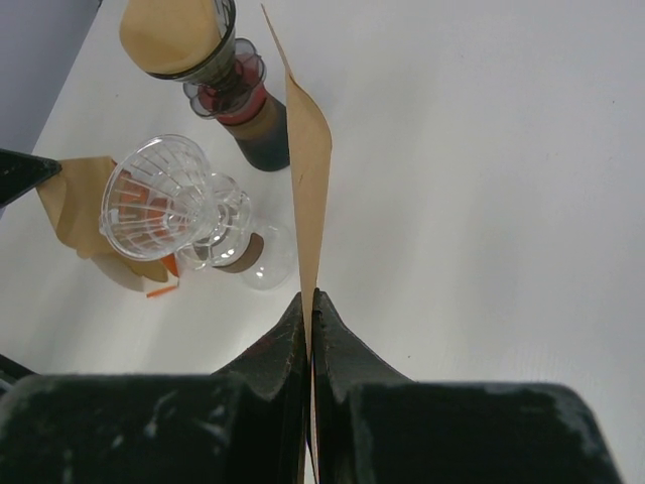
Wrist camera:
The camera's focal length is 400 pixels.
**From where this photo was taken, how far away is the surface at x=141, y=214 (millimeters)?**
344

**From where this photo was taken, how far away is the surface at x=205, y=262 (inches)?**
14.6

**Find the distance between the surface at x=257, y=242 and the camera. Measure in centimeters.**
40.9

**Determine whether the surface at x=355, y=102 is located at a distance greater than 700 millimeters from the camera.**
No.

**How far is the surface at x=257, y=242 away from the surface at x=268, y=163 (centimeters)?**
15.4

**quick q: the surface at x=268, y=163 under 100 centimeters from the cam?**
Yes.

